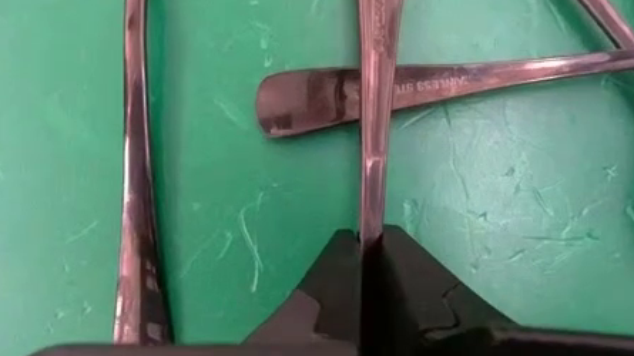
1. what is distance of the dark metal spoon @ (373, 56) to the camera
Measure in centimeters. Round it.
10 centimetres.
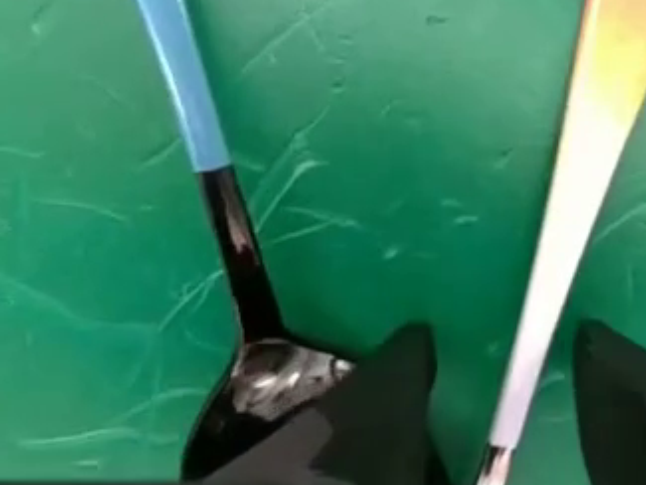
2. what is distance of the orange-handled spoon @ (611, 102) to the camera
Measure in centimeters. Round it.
9 centimetres.
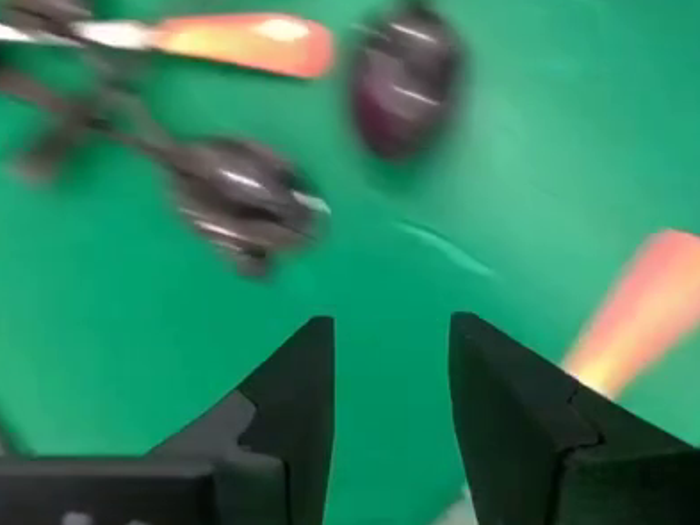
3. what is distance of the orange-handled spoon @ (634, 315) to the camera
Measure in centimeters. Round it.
20 centimetres.
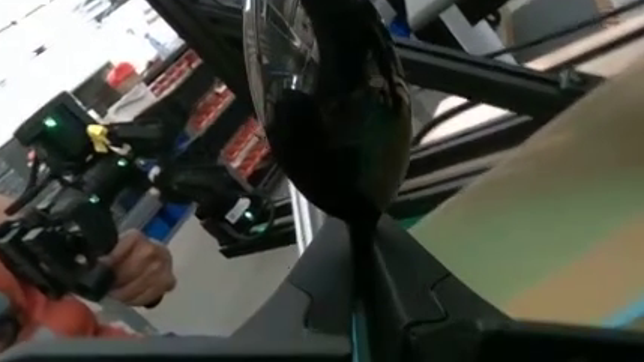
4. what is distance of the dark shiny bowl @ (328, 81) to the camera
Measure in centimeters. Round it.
9 centimetres.
